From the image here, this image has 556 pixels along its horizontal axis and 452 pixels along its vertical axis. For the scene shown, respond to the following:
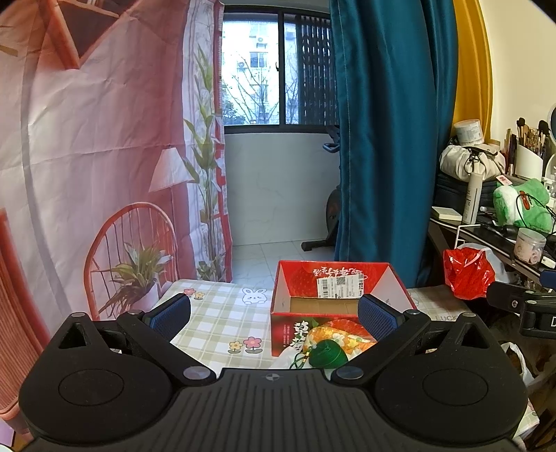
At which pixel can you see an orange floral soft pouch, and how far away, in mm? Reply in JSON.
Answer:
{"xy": [342, 336], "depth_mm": 447}

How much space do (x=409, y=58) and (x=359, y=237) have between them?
0.534 m

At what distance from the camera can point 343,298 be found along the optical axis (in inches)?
27.46

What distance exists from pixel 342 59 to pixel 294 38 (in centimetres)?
195.8

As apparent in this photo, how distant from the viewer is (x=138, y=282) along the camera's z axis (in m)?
0.624

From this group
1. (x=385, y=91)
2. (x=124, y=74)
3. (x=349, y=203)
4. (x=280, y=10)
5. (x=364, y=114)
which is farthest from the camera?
(x=280, y=10)

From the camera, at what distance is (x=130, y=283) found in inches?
23.25

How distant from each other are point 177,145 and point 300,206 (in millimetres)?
1655

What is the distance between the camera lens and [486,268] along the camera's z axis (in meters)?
0.472

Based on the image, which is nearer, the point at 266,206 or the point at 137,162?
the point at 137,162

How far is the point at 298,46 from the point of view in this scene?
1.981 m

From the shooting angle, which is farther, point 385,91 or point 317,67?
point 317,67

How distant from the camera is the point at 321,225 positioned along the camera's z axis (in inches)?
94.56

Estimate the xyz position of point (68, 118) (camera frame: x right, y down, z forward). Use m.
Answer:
(-0.391, -0.221, 0.342)

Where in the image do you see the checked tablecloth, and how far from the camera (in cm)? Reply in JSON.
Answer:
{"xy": [222, 323], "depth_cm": 62.7}

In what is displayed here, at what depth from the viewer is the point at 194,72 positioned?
80.0cm

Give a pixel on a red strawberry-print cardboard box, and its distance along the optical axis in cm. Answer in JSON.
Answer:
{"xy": [334, 289], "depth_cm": 69.1}

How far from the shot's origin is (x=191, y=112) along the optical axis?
32.74 inches

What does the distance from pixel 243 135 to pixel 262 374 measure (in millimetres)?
2207

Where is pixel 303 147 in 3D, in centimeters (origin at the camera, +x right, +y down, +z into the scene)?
(26.2, -75.1, 216.4)

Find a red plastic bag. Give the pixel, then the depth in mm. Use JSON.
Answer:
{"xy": [467, 275], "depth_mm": 508}

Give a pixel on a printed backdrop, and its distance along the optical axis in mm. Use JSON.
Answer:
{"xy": [104, 139], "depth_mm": 457}
